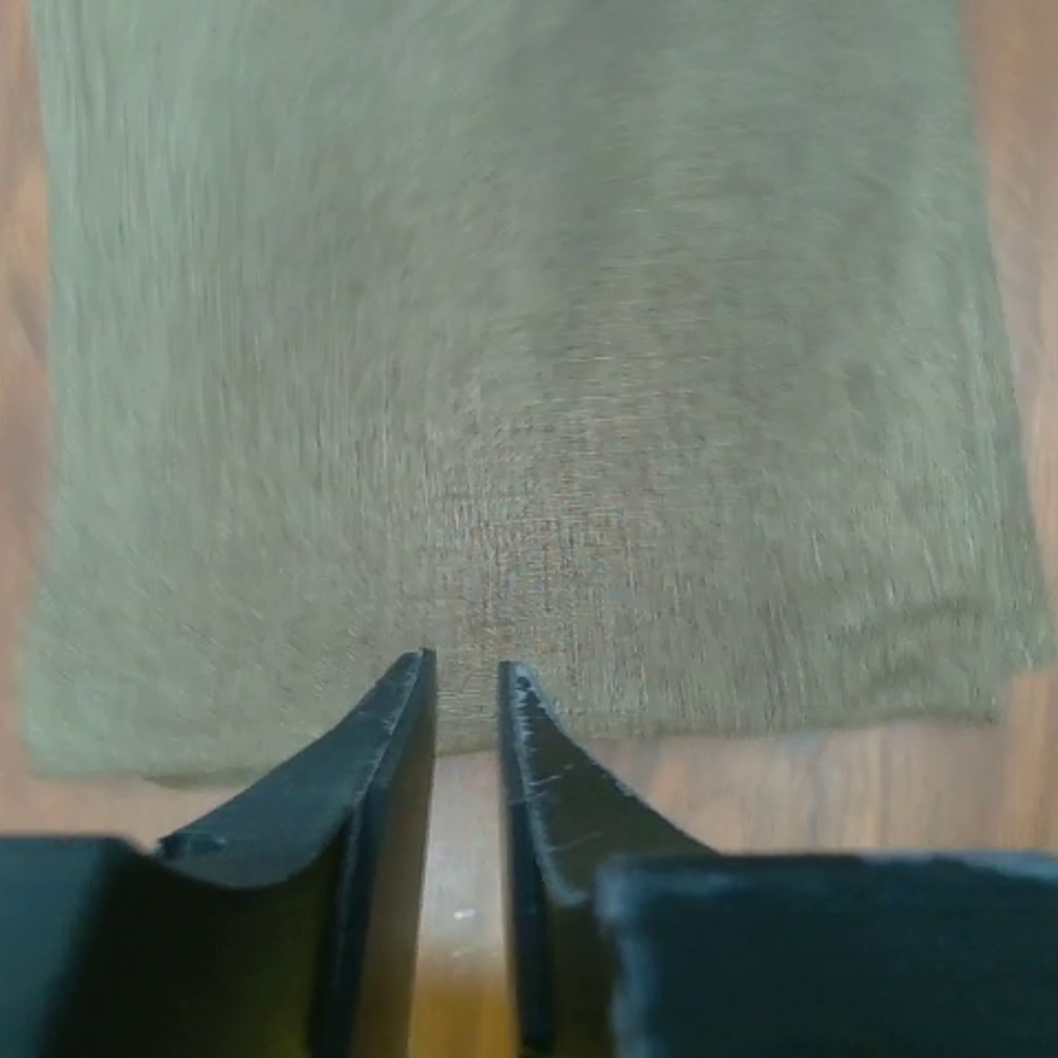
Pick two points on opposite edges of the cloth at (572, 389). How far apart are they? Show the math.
True size ≈ 25.8 cm
Opposite edges: (54, 389), (1010, 389)
Apparent size = 1010 - 54 = 956 px
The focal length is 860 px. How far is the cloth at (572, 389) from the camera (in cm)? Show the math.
Depth = focal length * true size / apparent size = 860 * 25.8 / 956 = 23.2 cm
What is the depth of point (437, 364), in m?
0.229
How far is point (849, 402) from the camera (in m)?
0.223
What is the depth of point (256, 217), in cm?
23.5
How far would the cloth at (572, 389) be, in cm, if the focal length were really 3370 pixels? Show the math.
Depth = focal length * true size / apparent size = 3370 * 25.8 / 956 = 90.9 cm
